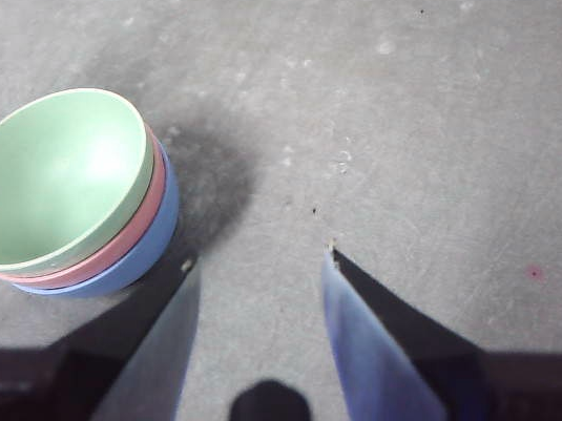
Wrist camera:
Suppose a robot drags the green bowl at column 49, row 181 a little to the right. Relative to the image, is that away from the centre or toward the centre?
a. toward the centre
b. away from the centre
a.
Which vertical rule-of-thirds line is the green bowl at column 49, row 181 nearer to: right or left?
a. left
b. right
a.
